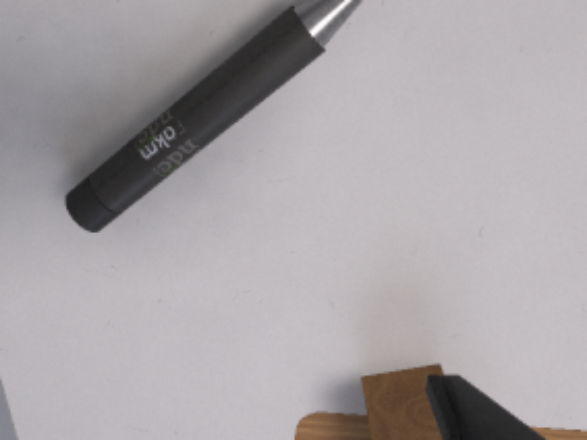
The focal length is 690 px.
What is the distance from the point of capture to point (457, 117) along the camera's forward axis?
0.253 metres

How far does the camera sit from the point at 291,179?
260 mm

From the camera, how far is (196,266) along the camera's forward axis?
27.6 centimetres

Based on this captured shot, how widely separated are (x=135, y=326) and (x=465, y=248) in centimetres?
14.0

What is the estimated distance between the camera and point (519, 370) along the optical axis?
0.313m

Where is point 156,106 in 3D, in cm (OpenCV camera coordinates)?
(-4.9, -4.0, 24.2)

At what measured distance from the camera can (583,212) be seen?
27.5 cm

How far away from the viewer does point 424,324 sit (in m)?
0.297

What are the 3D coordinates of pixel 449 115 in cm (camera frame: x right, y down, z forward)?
(5.5, -3.7, 25.2)

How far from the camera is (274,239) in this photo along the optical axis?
10.71 inches

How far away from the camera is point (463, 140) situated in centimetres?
25.7
